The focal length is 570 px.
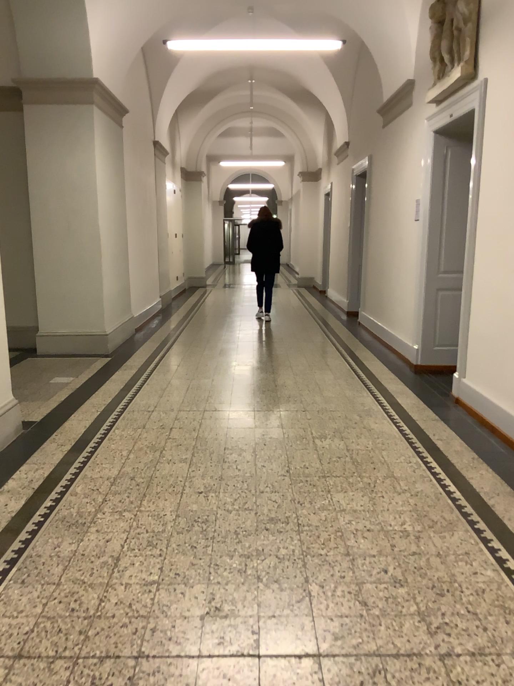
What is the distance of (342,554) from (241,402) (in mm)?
2238

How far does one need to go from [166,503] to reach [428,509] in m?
1.34

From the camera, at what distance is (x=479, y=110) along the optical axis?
14.0 ft

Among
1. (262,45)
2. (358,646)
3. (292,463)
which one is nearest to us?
(358,646)

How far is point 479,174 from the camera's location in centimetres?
430

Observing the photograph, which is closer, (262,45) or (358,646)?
(358,646)

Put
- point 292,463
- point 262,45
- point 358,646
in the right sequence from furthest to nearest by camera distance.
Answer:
point 262,45, point 292,463, point 358,646

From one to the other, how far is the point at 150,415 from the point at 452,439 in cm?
217

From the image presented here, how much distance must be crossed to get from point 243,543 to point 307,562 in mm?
315

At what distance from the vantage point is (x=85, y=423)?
4094 millimetres

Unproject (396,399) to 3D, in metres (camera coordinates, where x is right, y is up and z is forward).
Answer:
(1.16, -0.53, 4.70)

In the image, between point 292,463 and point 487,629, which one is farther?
point 292,463

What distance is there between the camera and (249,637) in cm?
196

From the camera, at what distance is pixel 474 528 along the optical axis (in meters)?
2.68

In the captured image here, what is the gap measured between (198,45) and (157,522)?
397 cm

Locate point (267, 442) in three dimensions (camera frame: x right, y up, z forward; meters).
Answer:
(0.08, -0.71, 3.76)

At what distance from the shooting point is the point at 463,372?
15.4 feet

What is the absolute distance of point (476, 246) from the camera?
4.42 meters

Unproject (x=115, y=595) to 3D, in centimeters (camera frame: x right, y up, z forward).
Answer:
(-54, -100, 218)

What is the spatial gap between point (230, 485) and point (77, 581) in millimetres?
1046

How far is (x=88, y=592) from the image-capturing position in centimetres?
220

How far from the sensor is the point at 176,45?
16.0 ft

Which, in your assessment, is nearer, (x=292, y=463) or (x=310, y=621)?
(x=310, y=621)
